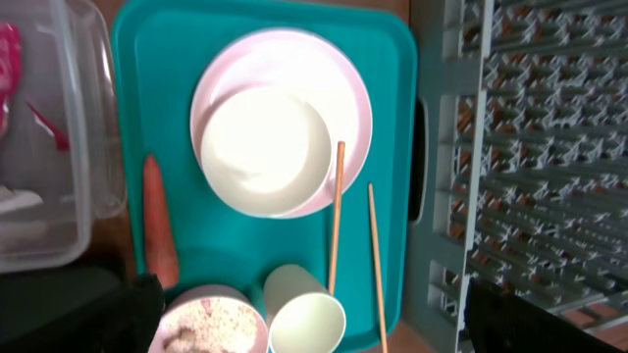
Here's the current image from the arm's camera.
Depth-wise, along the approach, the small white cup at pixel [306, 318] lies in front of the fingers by 17 centimetres.
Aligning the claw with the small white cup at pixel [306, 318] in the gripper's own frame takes 1 centimetre left and 21 centimetres down.
